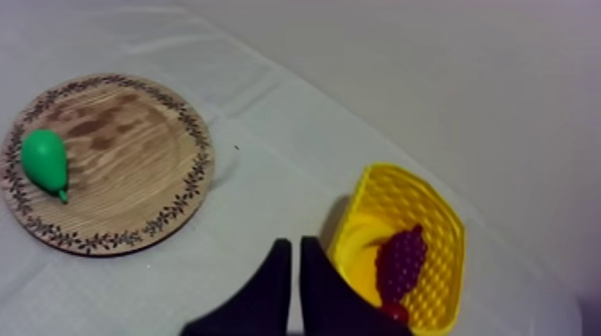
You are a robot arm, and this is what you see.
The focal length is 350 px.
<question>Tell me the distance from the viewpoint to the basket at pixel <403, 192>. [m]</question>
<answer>About 0.486 m from the camera.</answer>
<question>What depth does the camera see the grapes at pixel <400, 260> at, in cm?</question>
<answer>Depth: 44.6 cm.</answer>
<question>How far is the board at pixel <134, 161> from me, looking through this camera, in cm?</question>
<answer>About 41.4 cm.</answer>
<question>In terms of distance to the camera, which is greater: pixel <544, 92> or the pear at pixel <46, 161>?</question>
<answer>The farther one is pixel <544, 92>.</answer>
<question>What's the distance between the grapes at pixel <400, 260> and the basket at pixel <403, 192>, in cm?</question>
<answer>Just about 9.9 cm.</answer>
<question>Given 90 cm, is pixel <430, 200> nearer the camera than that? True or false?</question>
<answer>true</answer>
